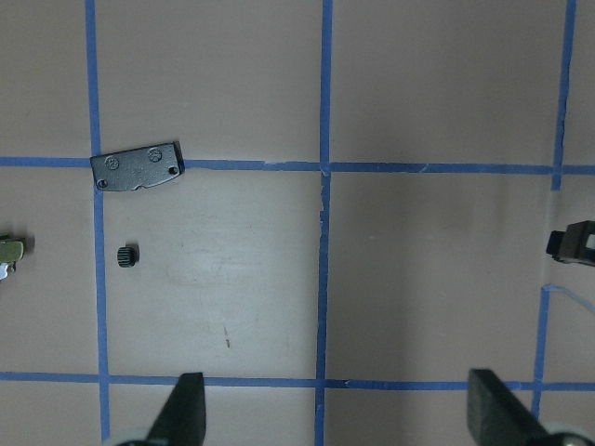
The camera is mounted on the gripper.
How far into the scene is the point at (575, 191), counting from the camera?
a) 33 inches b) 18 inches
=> b)
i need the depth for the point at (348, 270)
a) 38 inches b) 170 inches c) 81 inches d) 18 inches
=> d)
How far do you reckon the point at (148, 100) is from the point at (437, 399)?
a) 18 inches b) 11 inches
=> a)
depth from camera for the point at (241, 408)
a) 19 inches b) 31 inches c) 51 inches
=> a)
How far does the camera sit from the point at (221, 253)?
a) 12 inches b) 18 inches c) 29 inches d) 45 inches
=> b)
